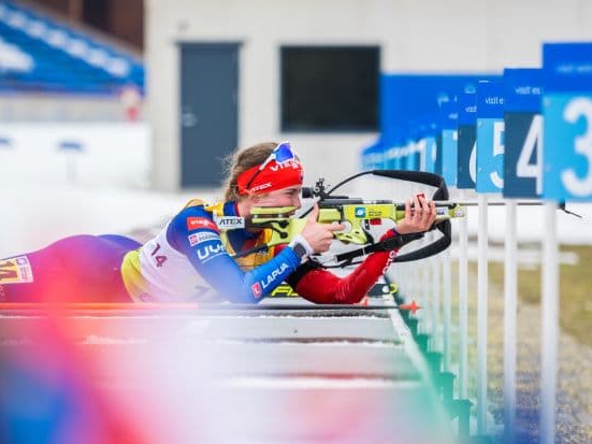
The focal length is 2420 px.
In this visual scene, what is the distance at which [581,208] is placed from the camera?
3639 cm

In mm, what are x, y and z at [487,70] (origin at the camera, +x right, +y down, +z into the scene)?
(3511, -2781, 44420)

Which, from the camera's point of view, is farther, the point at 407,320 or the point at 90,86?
the point at 90,86

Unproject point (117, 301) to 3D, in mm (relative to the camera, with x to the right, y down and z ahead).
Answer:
(-755, 337, 10239)

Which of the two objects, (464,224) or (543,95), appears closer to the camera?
(543,95)

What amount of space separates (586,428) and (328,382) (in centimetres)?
447

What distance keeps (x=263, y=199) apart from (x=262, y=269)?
291mm

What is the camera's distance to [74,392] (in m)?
5.58

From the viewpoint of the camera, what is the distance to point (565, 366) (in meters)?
13.9

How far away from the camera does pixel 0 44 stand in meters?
75.8

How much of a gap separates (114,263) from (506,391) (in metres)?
3.76

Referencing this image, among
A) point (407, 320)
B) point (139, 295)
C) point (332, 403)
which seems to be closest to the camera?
point (332, 403)

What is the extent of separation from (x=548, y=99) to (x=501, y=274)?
18651 mm

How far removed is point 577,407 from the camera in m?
11.1

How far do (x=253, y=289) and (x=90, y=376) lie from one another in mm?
3346

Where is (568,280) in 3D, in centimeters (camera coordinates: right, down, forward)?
(261, 55, 2310)

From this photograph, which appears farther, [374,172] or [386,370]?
[374,172]

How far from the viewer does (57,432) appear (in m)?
5.58

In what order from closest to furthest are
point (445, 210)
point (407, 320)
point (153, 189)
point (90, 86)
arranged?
point (445, 210)
point (407, 320)
point (153, 189)
point (90, 86)

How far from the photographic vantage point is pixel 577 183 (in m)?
5.62

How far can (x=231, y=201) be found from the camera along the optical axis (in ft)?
30.7

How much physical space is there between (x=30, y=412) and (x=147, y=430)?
11.9 inches

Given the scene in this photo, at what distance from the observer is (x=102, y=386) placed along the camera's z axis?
556 cm
